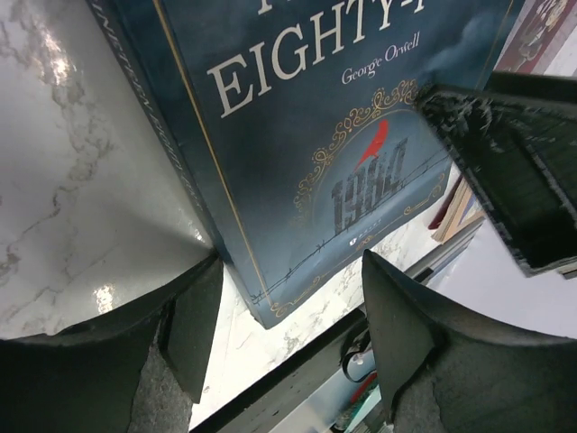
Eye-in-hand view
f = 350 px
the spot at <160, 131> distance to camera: 9 centimeters.
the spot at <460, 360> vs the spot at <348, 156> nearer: The spot at <460, 360>.
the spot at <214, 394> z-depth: 24 centimeters.
